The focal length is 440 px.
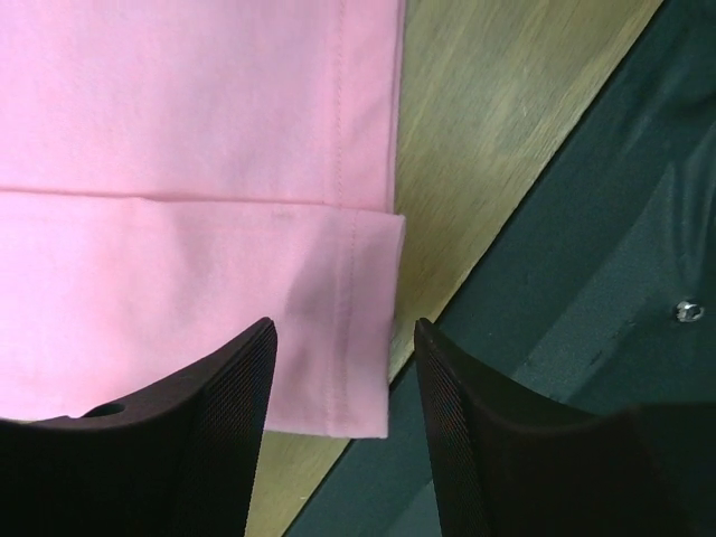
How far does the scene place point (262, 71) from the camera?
144mm

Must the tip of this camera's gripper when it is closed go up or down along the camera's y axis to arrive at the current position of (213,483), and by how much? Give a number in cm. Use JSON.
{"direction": "down", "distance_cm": 2.7}

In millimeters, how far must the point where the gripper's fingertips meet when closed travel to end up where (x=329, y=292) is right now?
22

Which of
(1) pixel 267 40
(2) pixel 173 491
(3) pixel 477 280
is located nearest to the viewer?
(2) pixel 173 491

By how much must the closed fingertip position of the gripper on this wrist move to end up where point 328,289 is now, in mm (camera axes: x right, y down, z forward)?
(-7, -11, 19)

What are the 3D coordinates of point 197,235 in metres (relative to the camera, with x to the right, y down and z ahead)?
(-0.061, -0.015, 0.162)

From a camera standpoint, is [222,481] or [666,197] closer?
[222,481]

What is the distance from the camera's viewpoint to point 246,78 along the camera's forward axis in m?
0.14

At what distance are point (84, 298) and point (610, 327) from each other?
0.682 ft

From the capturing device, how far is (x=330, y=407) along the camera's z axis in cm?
18.4

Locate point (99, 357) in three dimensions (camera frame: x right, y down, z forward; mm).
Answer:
(-109, 34, 179)

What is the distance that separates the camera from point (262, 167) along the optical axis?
15.5 cm

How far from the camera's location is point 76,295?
0.17m

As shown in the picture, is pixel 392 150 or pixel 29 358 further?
pixel 29 358

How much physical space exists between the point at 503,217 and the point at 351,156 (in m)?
0.06

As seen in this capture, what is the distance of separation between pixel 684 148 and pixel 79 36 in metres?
0.21

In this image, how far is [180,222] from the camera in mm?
161

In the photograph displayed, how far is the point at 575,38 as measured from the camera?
5.52 inches

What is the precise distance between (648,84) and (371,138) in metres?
0.09

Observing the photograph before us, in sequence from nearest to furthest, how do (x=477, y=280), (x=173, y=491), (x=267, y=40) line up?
(x=173, y=491)
(x=267, y=40)
(x=477, y=280)

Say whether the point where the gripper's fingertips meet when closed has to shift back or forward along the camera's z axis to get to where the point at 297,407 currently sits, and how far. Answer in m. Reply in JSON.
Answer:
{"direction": "forward", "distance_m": 0.036}

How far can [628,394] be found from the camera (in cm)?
18.1

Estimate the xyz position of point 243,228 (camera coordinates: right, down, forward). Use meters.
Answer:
(-0.043, -0.017, 0.161)

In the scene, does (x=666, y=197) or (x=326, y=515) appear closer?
(x=666, y=197)

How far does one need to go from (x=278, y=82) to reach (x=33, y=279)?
4.81 inches

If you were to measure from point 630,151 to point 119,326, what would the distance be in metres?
0.20

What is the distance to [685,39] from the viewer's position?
0.14 meters
